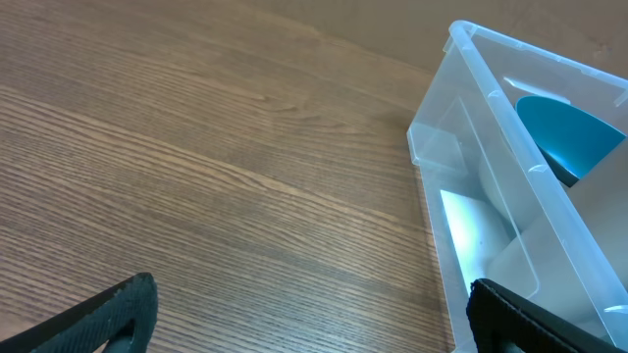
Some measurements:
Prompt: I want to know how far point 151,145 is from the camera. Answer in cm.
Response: 28.1 cm

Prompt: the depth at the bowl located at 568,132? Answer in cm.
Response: 36.5 cm

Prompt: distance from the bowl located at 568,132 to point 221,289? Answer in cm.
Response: 40.7 cm

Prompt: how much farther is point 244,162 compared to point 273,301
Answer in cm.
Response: 7.9 cm

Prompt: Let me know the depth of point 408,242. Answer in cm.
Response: 29.3 cm

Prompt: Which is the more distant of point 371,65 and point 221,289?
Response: Point 371,65

